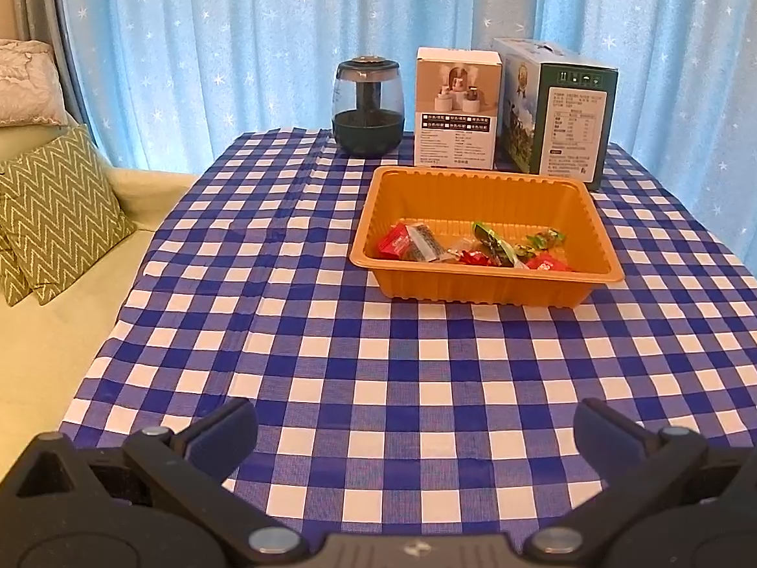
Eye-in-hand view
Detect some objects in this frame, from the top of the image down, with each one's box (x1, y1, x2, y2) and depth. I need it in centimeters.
green cardboard box: [492, 38, 618, 190], 65.7 cm
brown and white box: [414, 47, 502, 169], 72.4 cm
dark transparent humidifier: [332, 56, 404, 157], 81.3 cm
orange plastic basket: [350, 166, 624, 307], 62.4 cm
snack packet: [473, 222, 517, 267], 54.3 cm
snack packet: [377, 222, 411, 260], 50.2 cm
snack packet: [405, 223, 447, 262], 55.5 cm
snack packet: [526, 228, 565, 251], 59.3 cm
snack packet: [442, 236, 480, 263], 56.7 cm
snack packet: [526, 251, 571, 271], 53.4 cm
snack packet: [458, 251, 495, 266], 54.6 cm

